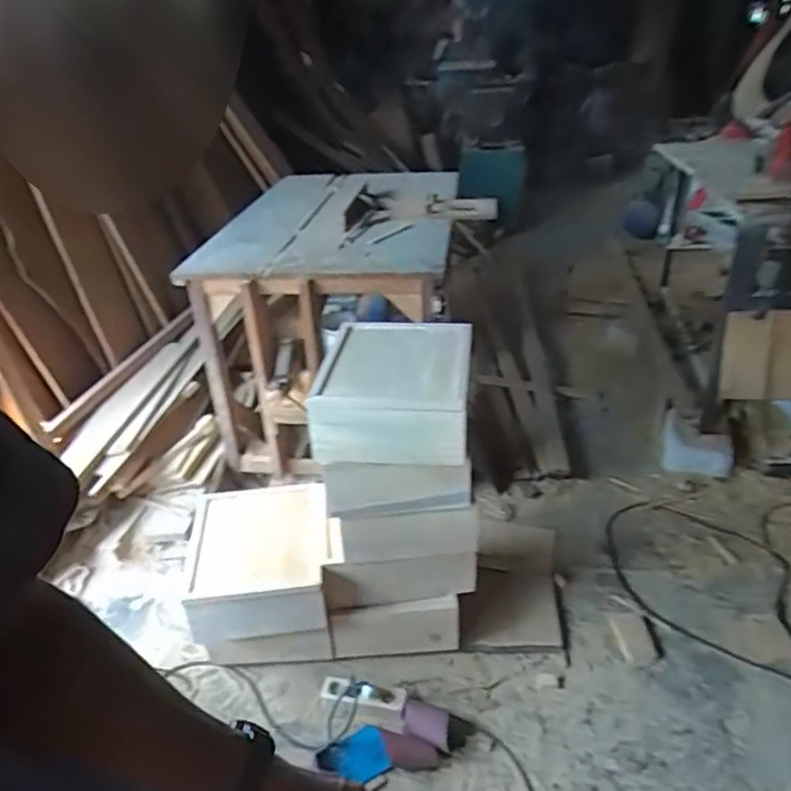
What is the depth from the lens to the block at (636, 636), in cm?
165.3
